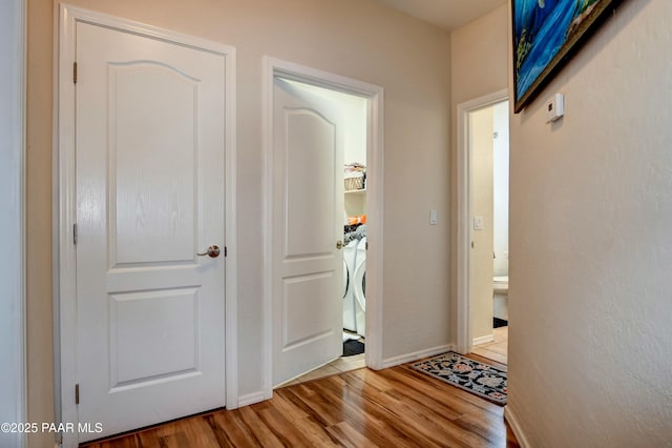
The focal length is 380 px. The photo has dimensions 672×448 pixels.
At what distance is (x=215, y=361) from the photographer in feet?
7.01

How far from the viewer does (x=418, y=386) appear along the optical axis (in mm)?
2504

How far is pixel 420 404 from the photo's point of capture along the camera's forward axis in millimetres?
2248

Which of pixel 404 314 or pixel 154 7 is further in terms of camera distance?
pixel 404 314

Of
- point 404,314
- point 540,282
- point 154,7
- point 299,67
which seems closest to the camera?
point 540,282

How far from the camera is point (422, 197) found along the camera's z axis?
3.07 meters

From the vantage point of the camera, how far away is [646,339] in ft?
2.62

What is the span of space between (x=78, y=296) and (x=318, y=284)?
4.91ft

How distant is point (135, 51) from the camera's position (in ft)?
6.29

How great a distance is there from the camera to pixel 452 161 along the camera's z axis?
3.26m

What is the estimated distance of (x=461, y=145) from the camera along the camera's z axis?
3168mm

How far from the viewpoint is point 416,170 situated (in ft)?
9.95

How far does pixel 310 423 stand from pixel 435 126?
2397 millimetres

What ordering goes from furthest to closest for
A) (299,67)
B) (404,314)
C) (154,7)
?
(404,314), (299,67), (154,7)

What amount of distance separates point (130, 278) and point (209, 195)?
1.92ft

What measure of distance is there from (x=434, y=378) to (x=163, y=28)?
8.91 feet

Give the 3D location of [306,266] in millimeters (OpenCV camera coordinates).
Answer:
(-214, 304, 2697)

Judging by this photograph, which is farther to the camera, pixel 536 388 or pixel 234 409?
pixel 234 409

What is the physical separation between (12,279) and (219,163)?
1.17 metres

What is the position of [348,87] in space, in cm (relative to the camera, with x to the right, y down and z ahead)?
(8, -96, 265)

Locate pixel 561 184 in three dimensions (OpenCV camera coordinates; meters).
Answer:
(0.78, -0.14, 1.30)

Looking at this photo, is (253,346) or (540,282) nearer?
(540,282)

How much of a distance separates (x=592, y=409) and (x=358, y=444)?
1.12m
